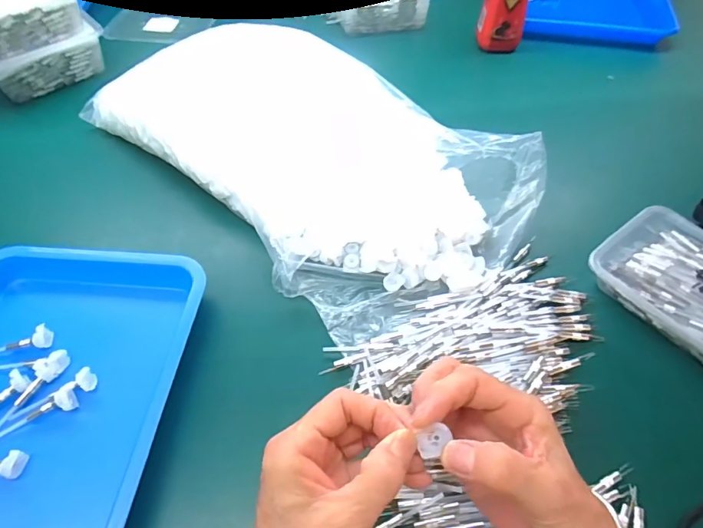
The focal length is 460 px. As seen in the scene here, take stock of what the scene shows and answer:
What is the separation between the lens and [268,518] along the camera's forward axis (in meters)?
0.21

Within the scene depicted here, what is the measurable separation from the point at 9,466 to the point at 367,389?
0.877 feet

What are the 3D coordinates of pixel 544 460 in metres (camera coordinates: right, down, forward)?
(0.099, 0.101, 0.235)

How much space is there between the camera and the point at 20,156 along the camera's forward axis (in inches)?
23.67

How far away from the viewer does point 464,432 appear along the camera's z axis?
272 mm

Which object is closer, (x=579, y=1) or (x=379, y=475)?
(x=379, y=475)

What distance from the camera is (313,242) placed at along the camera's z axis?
0.47m

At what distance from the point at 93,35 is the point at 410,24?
485 millimetres

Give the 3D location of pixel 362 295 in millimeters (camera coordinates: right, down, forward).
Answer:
(11, 30, 435)

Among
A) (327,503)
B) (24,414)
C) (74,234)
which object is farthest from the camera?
(74,234)

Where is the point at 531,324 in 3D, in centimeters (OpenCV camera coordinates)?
(15.9, 5.3, 40.3)

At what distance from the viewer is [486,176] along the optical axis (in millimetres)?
491

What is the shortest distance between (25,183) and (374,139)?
1.447 feet

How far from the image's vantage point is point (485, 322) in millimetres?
397

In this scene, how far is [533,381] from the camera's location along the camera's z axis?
35.3 centimetres

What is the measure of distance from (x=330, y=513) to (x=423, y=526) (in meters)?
0.13

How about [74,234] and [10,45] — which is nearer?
[74,234]

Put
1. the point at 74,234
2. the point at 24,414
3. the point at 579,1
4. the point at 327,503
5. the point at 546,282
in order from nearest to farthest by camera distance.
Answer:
the point at 327,503
the point at 24,414
the point at 546,282
the point at 74,234
the point at 579,1

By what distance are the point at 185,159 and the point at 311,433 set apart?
366mm

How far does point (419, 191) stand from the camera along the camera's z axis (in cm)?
49.9

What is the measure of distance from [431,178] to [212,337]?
28.4cm

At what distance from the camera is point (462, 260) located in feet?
1.46

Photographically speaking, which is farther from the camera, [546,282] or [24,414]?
[546,282]
